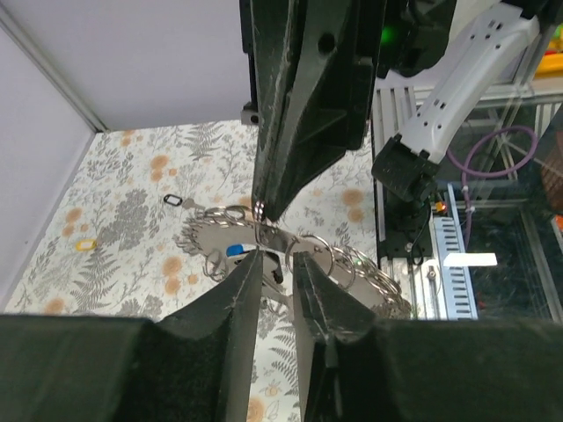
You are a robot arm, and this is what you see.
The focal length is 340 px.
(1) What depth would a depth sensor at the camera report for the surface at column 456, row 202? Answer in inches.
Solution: roughly 23.1 inches
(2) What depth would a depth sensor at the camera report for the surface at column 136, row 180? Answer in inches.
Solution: roughly 30.5 inches
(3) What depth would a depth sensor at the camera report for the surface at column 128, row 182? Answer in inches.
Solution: roughly 30.6 inches
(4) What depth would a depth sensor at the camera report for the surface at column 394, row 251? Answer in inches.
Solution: roughly 21.8 inches
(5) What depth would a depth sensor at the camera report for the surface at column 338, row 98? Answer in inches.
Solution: roughly 7.2 inches
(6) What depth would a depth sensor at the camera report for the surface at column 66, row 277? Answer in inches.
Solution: roughly 26.3 inches
